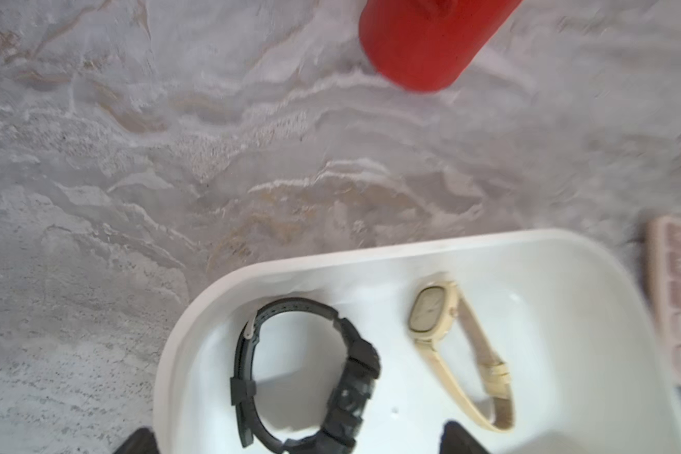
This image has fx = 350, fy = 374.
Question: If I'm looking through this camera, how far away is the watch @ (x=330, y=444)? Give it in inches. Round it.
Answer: Approx. 6 in

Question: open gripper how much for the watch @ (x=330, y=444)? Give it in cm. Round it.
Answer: Approx. 7 cm

